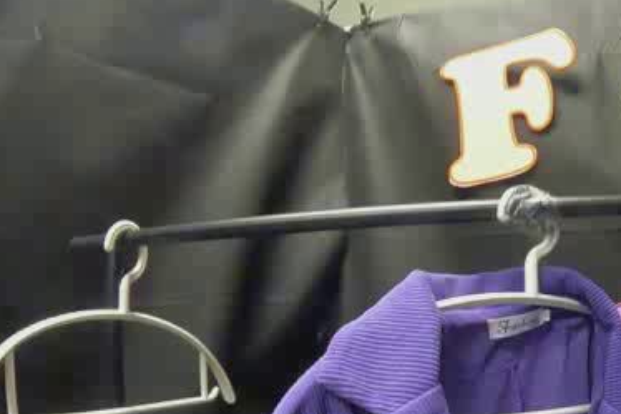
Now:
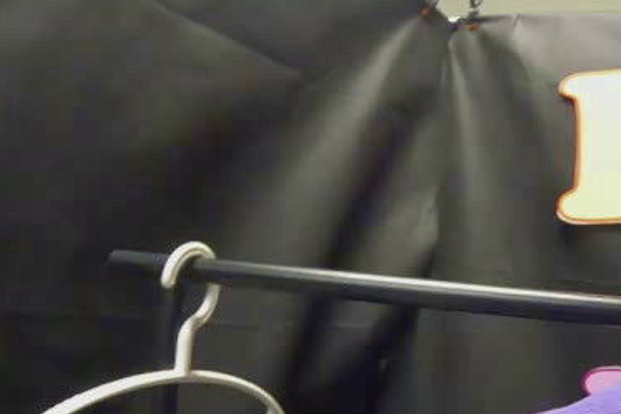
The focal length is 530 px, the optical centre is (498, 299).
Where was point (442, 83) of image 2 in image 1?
[342, 85]
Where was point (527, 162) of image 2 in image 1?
[421, 140]
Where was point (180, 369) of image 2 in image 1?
[120, 310]
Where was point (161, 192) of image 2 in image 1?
[109, 204]
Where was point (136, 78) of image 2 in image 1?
[77, 118]
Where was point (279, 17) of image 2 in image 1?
[185, 51]
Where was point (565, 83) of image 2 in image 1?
[444, 68]
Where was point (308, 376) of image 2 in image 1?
[249, 345]
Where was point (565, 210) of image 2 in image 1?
[455, 175]
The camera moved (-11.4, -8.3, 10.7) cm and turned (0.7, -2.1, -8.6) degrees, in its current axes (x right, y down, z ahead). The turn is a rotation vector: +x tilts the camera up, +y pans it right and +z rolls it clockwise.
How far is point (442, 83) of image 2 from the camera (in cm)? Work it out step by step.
In image 1: (342, 85)
Lens distortion: too large to triangulate
Depth: about 97.3 cm
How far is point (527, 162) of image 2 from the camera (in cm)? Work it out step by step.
In image 1: (421, 140)
Lens distortion: too large to triangulate
Depth: about 87.2 cm
